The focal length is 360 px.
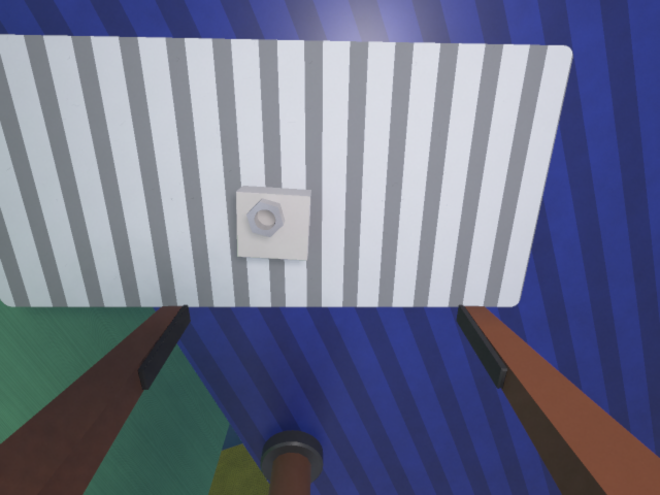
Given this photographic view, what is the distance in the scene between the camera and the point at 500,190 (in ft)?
1.307

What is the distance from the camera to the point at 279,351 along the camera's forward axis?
1.531ft

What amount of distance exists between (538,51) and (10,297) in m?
0.647

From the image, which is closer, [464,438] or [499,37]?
[499,37]

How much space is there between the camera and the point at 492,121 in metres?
0.373

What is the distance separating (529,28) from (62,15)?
44.5cm

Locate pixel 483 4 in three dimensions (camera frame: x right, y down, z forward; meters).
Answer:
(0.146, -0.231, 0.339)

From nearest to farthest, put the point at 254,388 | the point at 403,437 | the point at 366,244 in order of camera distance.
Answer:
the point at 366,244 → the point at 254,388 → the point at 403,437

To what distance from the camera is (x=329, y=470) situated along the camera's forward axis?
0.542 metres

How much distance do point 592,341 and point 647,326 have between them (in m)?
0.071

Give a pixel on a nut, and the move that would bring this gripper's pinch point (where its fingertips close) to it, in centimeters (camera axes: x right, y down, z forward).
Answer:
(259, 225), offset (-6.9, -4.3, 24.5)

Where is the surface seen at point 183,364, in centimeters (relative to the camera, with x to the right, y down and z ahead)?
(-40.4, 32.2, 98.1)

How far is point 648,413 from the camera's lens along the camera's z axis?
0.517m

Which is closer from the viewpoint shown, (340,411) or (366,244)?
(366,244)

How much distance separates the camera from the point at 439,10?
34.0 cm

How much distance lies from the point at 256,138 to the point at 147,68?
121mm

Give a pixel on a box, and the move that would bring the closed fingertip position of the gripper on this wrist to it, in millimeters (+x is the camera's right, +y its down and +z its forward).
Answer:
[291,230], offset (-38, -38, 258)

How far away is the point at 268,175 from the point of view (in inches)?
15.24

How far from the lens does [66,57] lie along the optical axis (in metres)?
0.344
